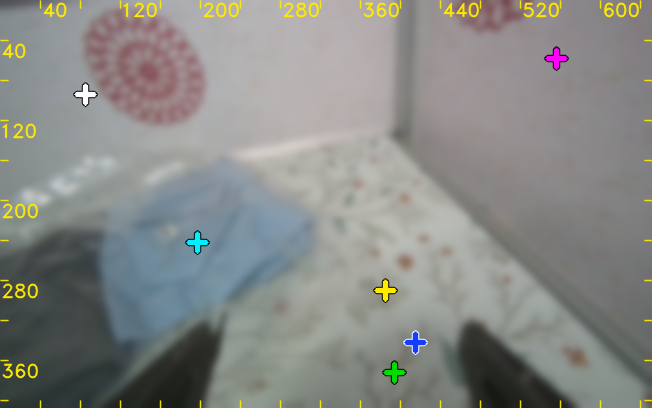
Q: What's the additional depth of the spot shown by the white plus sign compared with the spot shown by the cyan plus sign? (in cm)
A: Roughly 14.3 centimeters
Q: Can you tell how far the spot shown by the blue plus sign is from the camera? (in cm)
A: Roughly 20.3 centimeters
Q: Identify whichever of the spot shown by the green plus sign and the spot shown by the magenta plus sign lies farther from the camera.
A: The spot shown by the magenta plus sign
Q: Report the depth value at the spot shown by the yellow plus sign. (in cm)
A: Roughly 24.0 centimeters
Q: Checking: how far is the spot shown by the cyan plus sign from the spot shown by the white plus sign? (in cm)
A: Roughly 36.6 centimeters
